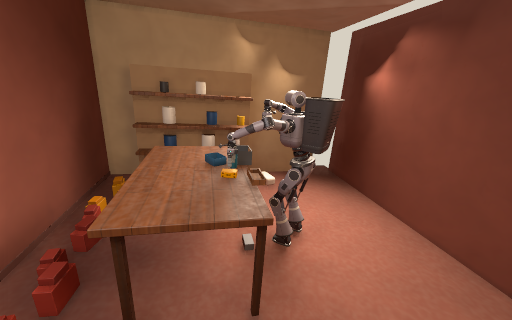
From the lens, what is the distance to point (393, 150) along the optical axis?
286.9 centimetres

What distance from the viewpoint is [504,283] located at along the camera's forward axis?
181.0 cm

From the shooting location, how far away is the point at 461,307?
1.665 m

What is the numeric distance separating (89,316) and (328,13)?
3622mm

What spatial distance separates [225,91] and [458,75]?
2.571 meters

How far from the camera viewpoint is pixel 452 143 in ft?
7.167

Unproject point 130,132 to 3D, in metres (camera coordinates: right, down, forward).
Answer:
(-1.892, -0.415, 3.387)

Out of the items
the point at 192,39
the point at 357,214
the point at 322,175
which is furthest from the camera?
the point at 322,175

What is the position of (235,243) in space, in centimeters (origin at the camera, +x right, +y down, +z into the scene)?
(-19.8, 80.8, 217.4)

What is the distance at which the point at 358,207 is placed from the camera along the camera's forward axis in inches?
118.92

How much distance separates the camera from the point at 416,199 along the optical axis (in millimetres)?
2560

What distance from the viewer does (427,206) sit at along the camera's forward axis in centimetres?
243.4

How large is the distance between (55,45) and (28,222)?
1710 millimetres

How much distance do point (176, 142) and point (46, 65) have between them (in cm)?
152.5

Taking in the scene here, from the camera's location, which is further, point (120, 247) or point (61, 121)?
point (61, 121)

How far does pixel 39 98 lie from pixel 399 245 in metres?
3.724

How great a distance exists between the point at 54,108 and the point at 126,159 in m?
1.368

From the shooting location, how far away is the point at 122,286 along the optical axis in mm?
1213

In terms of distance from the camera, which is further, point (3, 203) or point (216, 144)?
point (216, 144)

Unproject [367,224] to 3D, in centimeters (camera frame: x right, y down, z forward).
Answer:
(131.1, 75.8, 264.1)

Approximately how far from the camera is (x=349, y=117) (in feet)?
12.270

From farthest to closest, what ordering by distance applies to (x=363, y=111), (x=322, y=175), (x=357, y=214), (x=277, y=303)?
(x=322, y=175)
(x=363, y=111)
(x=357, y=214)
(x=277, y=303)

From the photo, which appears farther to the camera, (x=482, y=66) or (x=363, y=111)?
(x=363, y=111)
